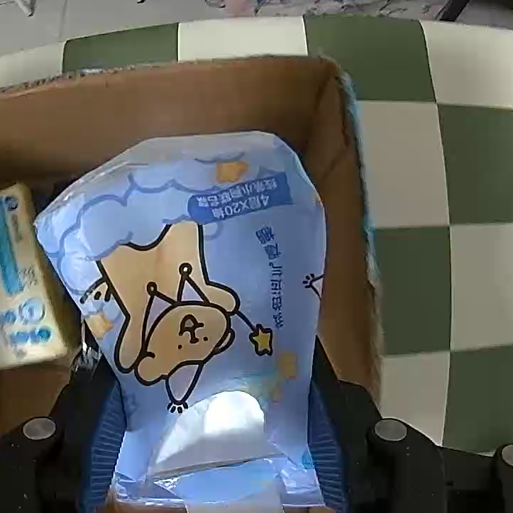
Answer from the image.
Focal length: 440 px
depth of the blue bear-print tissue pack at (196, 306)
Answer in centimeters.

about 9.4 centimeters

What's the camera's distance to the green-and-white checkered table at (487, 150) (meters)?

about 0.227 meters

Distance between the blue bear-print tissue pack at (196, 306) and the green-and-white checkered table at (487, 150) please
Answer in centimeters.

about 22.7 centimeters

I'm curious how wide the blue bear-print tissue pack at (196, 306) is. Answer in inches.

about 2.1 inches

